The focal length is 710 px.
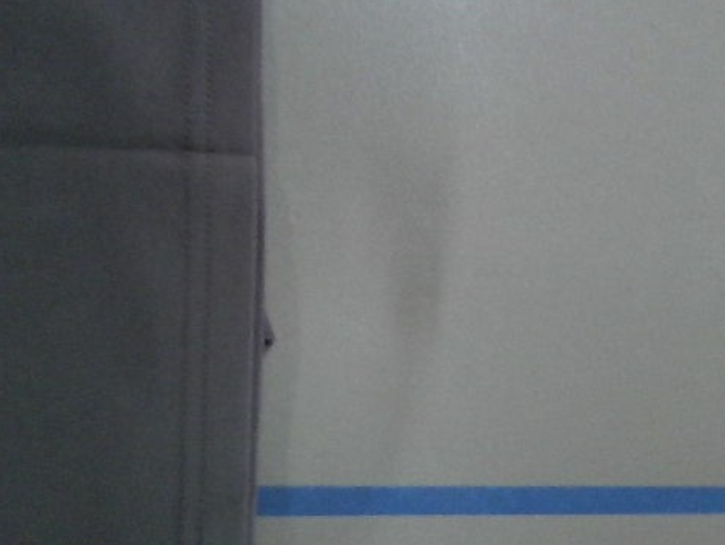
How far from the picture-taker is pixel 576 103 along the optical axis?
0.769 ft

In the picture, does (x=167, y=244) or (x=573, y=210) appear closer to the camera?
(x=167, y=244)

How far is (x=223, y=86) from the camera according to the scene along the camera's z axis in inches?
8.50

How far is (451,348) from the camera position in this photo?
235 millimetres

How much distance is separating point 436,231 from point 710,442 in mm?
124

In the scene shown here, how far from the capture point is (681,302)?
0.805 ft

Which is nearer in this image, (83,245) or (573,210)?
(83,245)

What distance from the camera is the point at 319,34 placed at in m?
0.22

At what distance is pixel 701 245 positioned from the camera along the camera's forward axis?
24.5 centimetres

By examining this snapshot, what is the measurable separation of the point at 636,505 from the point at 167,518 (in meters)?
0.16

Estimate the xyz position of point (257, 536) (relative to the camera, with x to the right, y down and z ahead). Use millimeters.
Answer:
(-33, 83, 229)

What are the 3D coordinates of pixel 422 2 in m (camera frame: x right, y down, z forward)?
(0.019, -0.087, 0.224)

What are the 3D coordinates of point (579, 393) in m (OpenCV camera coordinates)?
(0.074, 0.041, 0.242)

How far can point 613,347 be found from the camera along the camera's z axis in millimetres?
243

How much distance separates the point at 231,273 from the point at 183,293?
0.01 meters

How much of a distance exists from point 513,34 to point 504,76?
0.01 m

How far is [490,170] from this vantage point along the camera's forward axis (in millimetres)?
232

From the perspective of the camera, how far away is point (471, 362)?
236mm

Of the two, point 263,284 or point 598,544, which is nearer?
point 263,284

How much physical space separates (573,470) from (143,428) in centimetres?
14.1

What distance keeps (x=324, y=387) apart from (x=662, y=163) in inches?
5.40
